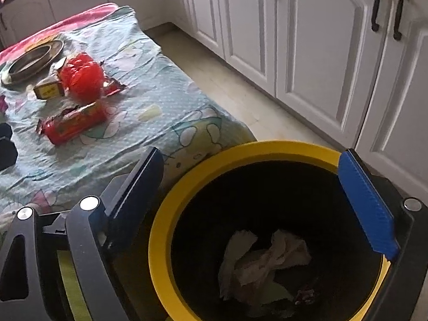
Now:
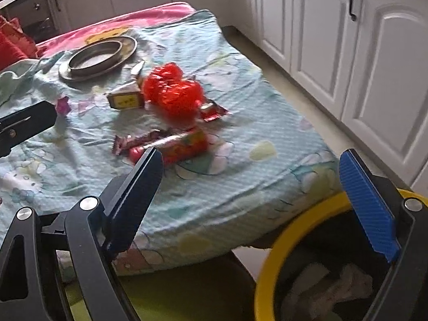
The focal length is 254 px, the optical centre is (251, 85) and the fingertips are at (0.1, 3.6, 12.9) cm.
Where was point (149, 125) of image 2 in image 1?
[65, 107]
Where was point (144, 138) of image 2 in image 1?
[58, 116]
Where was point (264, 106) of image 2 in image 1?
[157, 77]
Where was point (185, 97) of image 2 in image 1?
[85, 76]
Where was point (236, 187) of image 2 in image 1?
[123, 145]
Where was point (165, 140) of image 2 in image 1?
[70, 114]
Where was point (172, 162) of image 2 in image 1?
[77, 132]
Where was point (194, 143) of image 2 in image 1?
[92, 113]
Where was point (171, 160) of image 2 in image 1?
[75, 130]
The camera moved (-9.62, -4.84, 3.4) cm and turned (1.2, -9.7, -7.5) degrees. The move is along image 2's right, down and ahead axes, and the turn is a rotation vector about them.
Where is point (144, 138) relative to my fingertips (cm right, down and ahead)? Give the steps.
Match in image 1: (58, 116)
Lens distortion: too large to triangulate
Depth by eye ≈ 29.5 cm
Right of the camera ≈ -13.5 cm
Down from the camera ≈ 6.7 cm
From the fingertips = (right, down, depth) - fingertips = (-13.5, 6.7, 29.5) - (0.1, 3.6, 12.9) = (-13.6, 3.1, 16.6) cm
Between the fingers? no
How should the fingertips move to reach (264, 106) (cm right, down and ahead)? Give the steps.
Match in image 1: (157, 77)
Lens distortion: too large to triangulate
Depth by eye ≈ 36.3 cm
Right of the camera = (x - centre x) * depth / focal length = (264 - 251) * 36.3 / 254 = 1.9 cm
Down from the camera = (y - centre y) * depth / focal length = (106 - 85) * 36.3 / 254 = 3.0 cm
From the fingertips = (right, down, depth) - fingertips = (1.9, 3.0, 36.3) - (0.1, 3.6, 12.9) = (1.8, -0.6, 23.4) cm
Between the fingers? no
